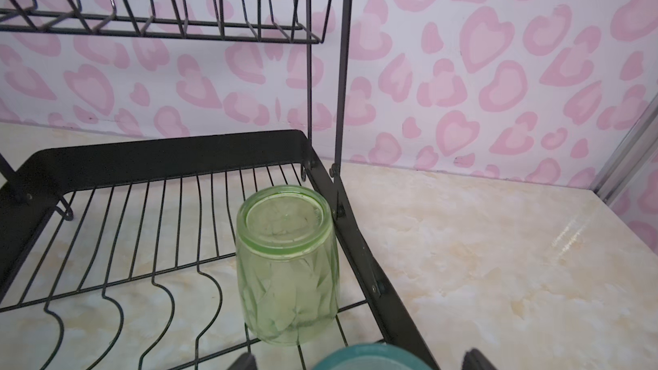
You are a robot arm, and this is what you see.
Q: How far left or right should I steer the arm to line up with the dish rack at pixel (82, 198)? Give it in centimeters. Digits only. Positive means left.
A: +33.1
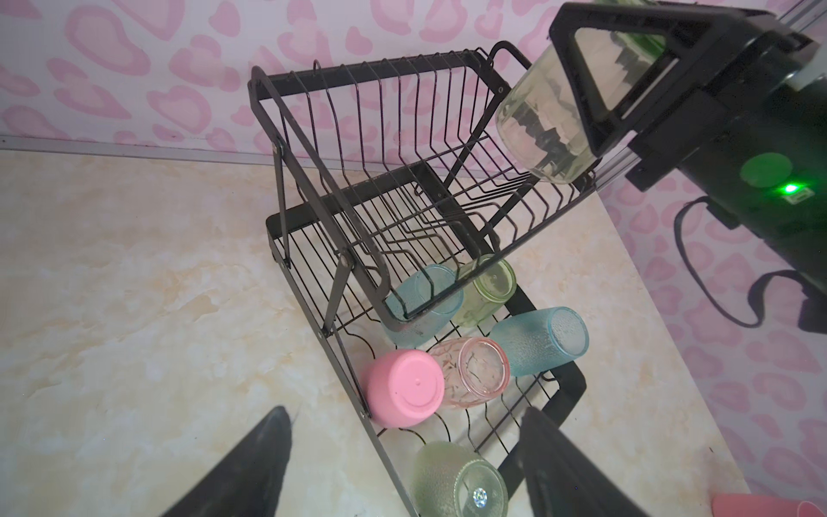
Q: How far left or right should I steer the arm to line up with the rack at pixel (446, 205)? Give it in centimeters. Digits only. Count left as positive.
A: -7.3
